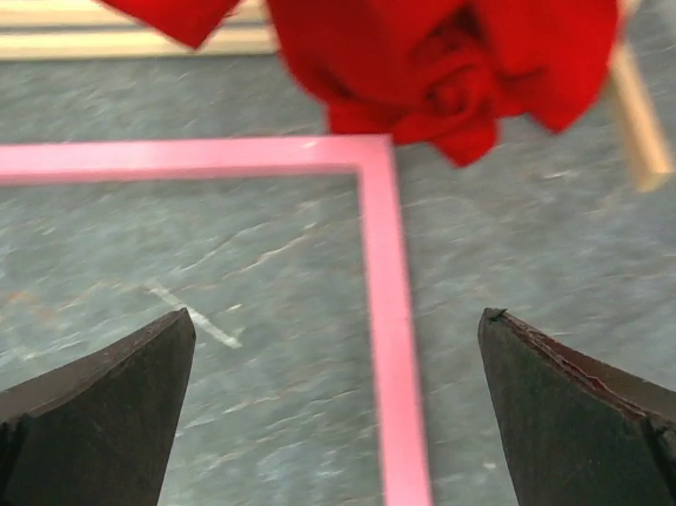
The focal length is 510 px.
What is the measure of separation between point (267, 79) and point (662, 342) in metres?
0.309

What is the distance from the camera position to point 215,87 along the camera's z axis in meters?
0.367

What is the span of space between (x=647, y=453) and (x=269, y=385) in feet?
0.746

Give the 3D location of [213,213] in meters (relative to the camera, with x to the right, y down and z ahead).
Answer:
(-0.079, -0.025, 0.323)

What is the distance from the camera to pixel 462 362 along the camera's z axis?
28.4cm

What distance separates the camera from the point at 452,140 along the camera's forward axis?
34.0 cm

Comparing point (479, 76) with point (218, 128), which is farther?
point (218, 128)

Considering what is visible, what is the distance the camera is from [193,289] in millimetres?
300

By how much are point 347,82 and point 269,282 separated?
12.2cm

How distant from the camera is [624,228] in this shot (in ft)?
1.057

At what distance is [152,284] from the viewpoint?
0.988 feet

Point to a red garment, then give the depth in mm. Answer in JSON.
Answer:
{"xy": [433, 51], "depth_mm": 315}

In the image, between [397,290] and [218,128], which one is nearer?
[397,290]

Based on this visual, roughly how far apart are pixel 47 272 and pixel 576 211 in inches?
13.02

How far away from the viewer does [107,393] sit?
95 mm

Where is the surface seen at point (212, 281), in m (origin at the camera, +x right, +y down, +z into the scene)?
(-0.075, 0.017, 0.303)

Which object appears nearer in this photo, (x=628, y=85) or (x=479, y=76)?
(x=479, y=76)

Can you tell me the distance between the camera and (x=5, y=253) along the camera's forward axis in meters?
0.308
